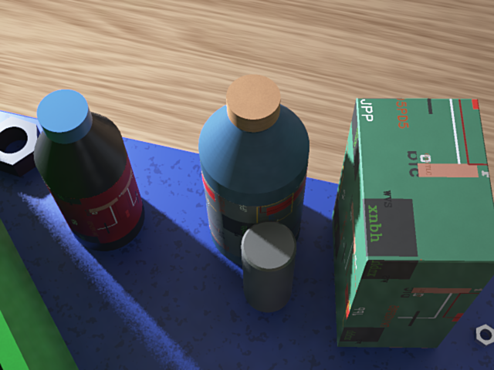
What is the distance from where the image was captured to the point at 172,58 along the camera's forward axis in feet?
4.605

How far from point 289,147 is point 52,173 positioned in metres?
0.148

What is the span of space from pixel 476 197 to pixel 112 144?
0.220m

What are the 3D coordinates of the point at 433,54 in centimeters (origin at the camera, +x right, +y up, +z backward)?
(35.1, 24.6, -139.9)

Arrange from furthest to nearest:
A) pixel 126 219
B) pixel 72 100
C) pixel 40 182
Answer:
pixel 40 182 > pixel 126 219 > pixel 72 100

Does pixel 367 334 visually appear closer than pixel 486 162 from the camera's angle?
No

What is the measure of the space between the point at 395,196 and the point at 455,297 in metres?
0.076

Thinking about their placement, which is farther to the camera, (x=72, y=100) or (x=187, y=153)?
(x=187, y=153)

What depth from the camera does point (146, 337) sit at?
520 millimetres

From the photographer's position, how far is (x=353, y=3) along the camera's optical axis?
1459 millimetres

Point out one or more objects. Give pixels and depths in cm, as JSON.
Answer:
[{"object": "cylinder", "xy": [268, 265], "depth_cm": 45.5}, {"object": "nut", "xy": [478, 338], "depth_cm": 50.9}]

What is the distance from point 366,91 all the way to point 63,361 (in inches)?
40.09

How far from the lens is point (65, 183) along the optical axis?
459mm

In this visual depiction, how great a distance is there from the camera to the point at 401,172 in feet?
1.303

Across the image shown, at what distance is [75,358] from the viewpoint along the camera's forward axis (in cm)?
51.4

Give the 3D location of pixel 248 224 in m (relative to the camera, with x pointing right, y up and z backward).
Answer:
(0.001, -0.026, -0.478)

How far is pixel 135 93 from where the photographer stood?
1367mm

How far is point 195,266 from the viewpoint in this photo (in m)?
0.544
